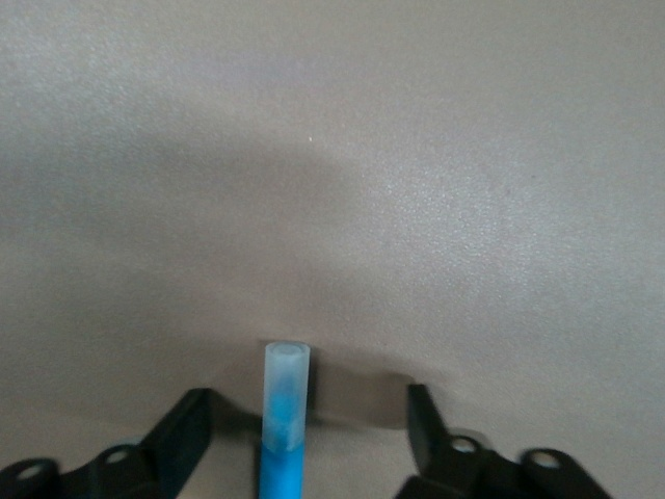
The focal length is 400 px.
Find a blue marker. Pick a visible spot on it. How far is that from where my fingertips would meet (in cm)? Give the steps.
Where the fingertips would meet: at (308, 397), depth: about 16.4 cm
Blue marker: at (287, 359), depth: about 13.5 cm
Ahead = object depth - fingertip depth = 13.5 - 16.4 = -2.9 cm
Right of the fingertips: about -0.5 cm
Down from the fingertips: about -2.3 cm
Total distance = sqrt(ahead^2 + right^2 + down^2) = sqrt((-2.9)^2 + (-0.5)^2 + (-2.3)^2) = 3.7 cm
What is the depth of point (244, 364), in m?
0.140
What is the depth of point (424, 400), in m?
0.136
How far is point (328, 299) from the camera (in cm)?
14.0
